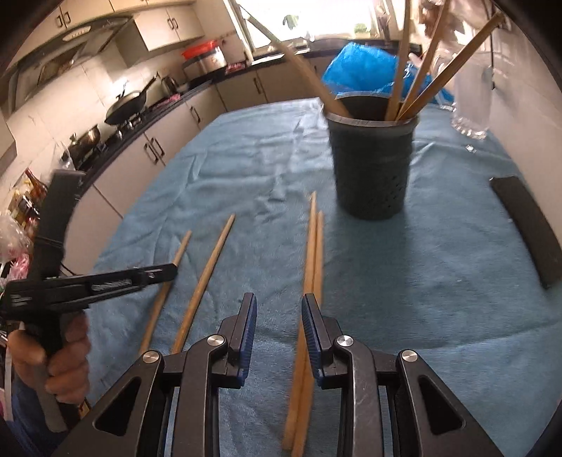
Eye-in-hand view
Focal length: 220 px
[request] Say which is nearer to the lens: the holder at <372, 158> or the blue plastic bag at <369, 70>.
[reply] The holder, I think.
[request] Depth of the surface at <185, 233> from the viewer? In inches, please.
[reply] Maybe 10.1 in.
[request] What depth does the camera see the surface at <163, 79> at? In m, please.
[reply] Maybe 1.230 m.
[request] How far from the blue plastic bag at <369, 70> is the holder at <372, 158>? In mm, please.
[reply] About 662 mm apart.
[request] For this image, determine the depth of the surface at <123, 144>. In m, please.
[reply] It's roughly 0.774 m from the lens.
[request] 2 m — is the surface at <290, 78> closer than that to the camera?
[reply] yes
